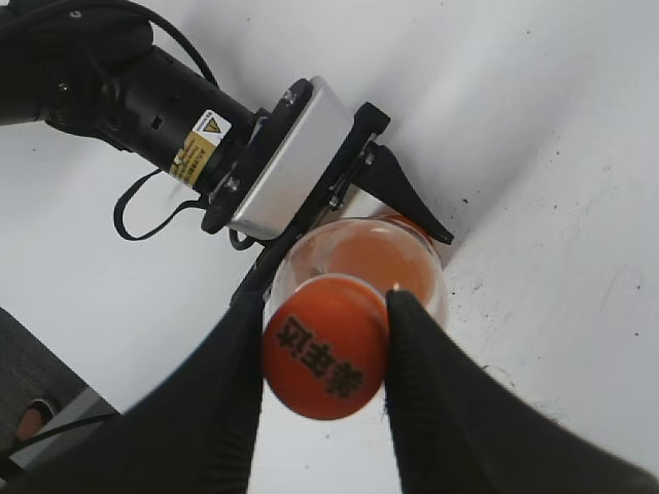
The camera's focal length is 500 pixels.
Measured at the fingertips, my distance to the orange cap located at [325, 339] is 1 centimeter.
